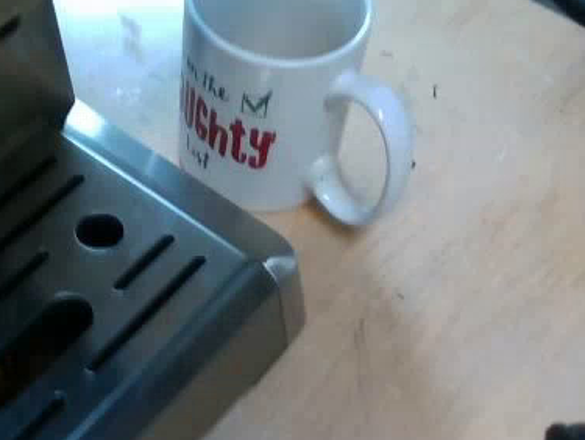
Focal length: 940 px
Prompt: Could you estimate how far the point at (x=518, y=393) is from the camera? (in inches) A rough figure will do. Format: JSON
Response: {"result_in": 16}

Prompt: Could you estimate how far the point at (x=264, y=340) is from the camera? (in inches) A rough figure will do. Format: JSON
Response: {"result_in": 15}

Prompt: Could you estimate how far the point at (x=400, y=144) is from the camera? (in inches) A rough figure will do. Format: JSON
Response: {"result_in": 16}

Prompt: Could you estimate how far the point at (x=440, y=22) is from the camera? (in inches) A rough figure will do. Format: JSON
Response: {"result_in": 23}

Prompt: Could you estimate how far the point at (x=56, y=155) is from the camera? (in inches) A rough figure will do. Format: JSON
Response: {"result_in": 15}

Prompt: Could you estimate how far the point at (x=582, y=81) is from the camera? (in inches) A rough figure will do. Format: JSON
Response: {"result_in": 22}

